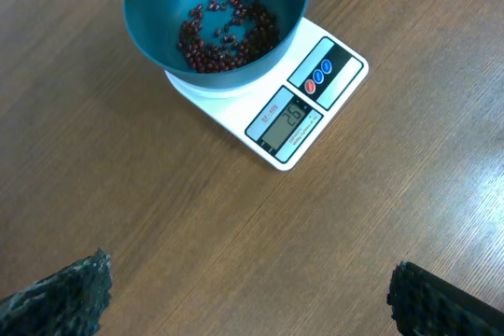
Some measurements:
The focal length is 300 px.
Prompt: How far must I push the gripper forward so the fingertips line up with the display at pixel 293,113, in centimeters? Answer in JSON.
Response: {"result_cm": 24.4}

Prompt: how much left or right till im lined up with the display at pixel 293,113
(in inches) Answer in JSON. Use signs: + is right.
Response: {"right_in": 1.6}

